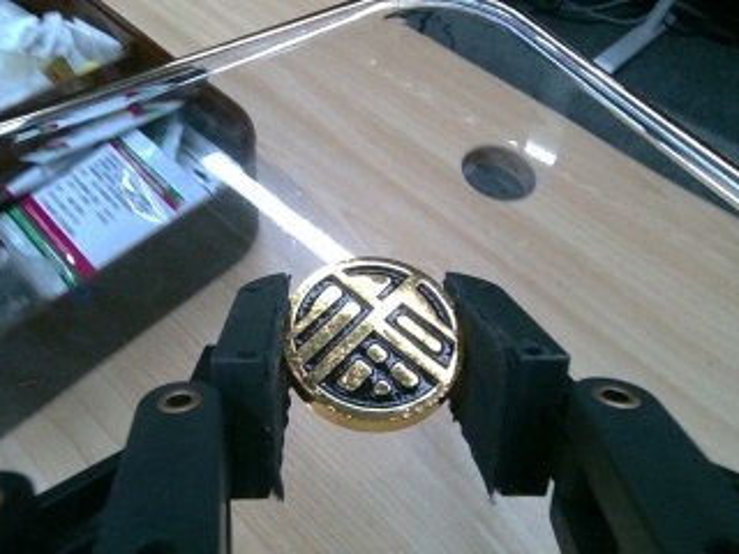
I need to know which is nearer the camera, pixel (162, 478) or pixel (707, 95).
Answer: pixel (162, 478)
Say the depth of pixel (564, 439). (Unit: millimetres)
Answer: 73
How much is the distance from pixel (116, 88) to pixel (162, 478)? (Unit: millimetres)
Answer: 252
Work out how far pixel (564, 439) is from pixel (707, 95). (Unit: millimetres)
Answer: 2004
Who is nearer to the camera, pixel (532, 455) or pixel (416, 153)?
Answer: pixel (532, 455)
how far away is pixel (116, 88) from the camera in this shot
(Unit: millimetres)
Answer: 246
Let me check the distance from pixel (342, 488) to pixel (532, 455). (Unit: millimetres)
Answer: 164
